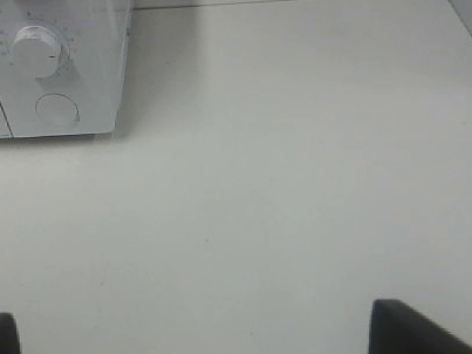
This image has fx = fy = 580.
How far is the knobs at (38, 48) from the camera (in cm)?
45.9
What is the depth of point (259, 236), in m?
0.450
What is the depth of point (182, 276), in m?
0.425
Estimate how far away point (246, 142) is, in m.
0.526
